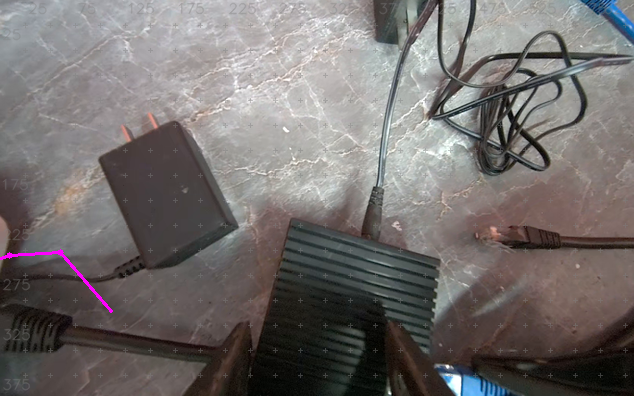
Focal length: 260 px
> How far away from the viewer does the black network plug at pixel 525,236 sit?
5.4 inches
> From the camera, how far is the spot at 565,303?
5.8 inches
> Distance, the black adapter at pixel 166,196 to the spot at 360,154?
3.9 inches
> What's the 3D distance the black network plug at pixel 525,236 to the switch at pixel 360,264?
4.0 inches
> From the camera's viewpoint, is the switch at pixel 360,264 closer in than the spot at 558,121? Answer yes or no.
yes
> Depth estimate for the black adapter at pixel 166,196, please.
4.1 inches
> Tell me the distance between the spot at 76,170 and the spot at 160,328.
3.3 inches
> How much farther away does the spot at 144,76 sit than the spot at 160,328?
0.9 inches
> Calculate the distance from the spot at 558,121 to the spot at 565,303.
4.4 inches
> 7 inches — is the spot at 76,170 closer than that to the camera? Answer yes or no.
yes
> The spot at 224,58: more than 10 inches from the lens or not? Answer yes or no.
no
